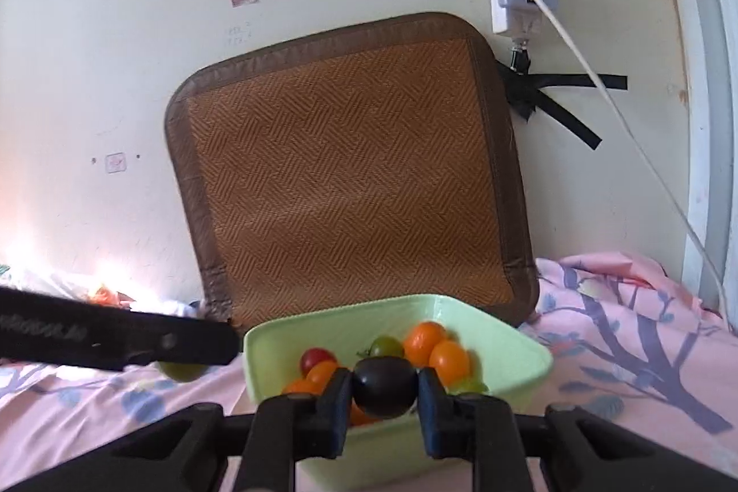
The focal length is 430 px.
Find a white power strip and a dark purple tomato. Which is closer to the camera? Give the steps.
White power strip: pixel (506, 23), depth ≈ 37.4 cm
Dark purple tomato: pixel (384, 387), depth ≈ 13.2 cm
Compare the depths: 13.2 < 37.4
Closer to the camera: dark purple tomato
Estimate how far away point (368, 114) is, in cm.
42.8
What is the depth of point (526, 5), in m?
0.345
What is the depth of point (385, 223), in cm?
45.7
